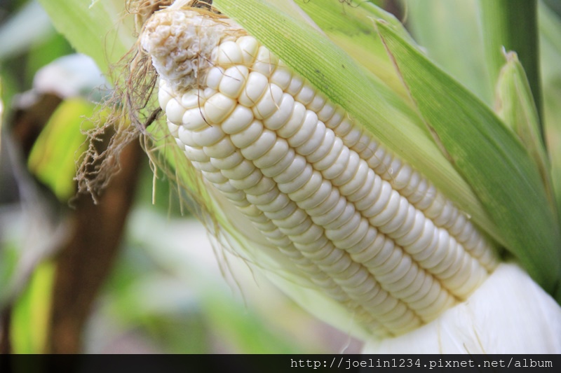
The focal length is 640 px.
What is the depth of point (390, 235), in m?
0.227
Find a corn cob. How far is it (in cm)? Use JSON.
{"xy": [312, 176], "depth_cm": 20.3}
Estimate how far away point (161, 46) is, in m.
0.182
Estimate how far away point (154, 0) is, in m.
0.210
